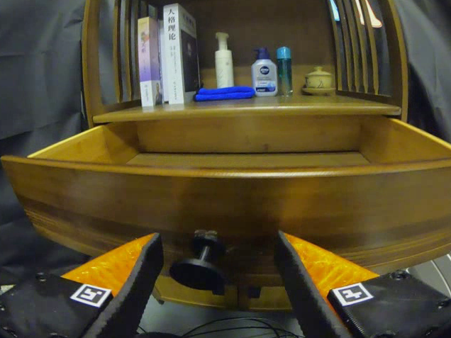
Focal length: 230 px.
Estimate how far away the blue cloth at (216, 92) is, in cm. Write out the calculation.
Actual size ~ 13.2 cm
Edge pixels: (195, 94), (253, 91)
Size in the image = sqrt((253 - 195)**2 + (94 - 91)**2) = 58 px
Distance from the camera = focal length * actual size / size in the image = 230 * 13.2 / 58 = 52.3 cm
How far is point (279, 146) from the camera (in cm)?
46.8
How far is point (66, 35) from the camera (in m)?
0.754
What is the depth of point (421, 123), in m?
0.746
